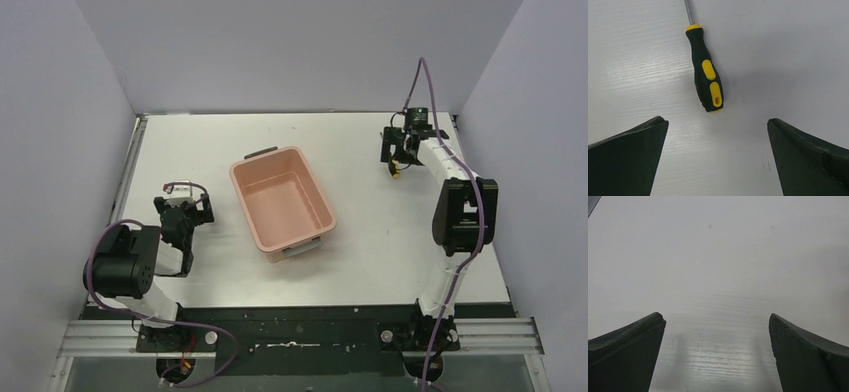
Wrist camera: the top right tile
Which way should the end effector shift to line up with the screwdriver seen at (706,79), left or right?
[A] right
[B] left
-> [B]
